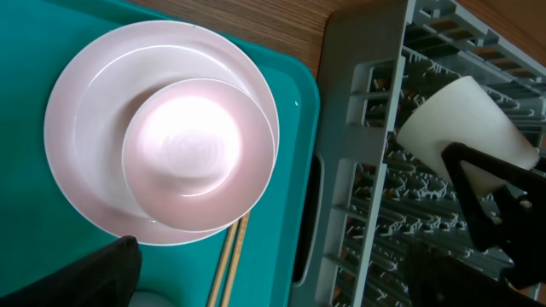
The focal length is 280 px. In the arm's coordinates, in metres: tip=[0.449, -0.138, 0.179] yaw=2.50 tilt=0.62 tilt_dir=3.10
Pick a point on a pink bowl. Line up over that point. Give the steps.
Pink bowl: at (198, 154)
Where the gripper would land: (173, 170)
Error right in the image ≈ 0.023 m
Error up in the image ≈ 0.012 m
Image right, in the arm's axes = (cos(yaw), sin(yaw)) = (cos(2.50), sin(2.50)) = (-0.801, 0.598)
Image up, in the arm's axes = (-sin(yaw), cos(yaw)) = (-0.598, -0.801)
Move = error right · image right + error up · image up = 0.023 · (-0.801, 0.598) + 0.012 · (-0.598, -0.801) = (-0.026, 0.004) m
New position = tip + move = (0.449, -0.138) + (-0.026, 0.004) = (0.423, -0.134) m
Length of the move = √((-0.026)² + 0.004²) = 0.026 m
Already lined up (within 0.02 m)? 0.026 ≥ 0.02, so no
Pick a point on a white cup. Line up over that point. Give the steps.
White cup: at (459, 116)
Where the gripper would land: (173, 170)
Error right in the image ≈ 0.203 m
Error up in the image ≈ 0.049 m
Image right, in the arm's axes = (cos(yaw), sin(yaw)) = (cos(2.50), sin(2.50)) = (-0.801, 0.598)
Image up, in the arm's axes = (-sin(yaw), cos(yaw)) = (-0.598, -0.801)
Move = error right · image right + error up · image up = 0.203 · (-0.801, 0.598) + 0.049 · (-0.598, -0.801) = (-0.192, 0.082) m
New position = tip + move = (0.449, -0.138) + (-0.192, 0.082) = (0.257, -0.056) m
Length of the move = √((-0.192)² + 0.082²) = 0.209 m
Already lined up (within 0.02 m)? 0.209 ≥ 0.02, so no
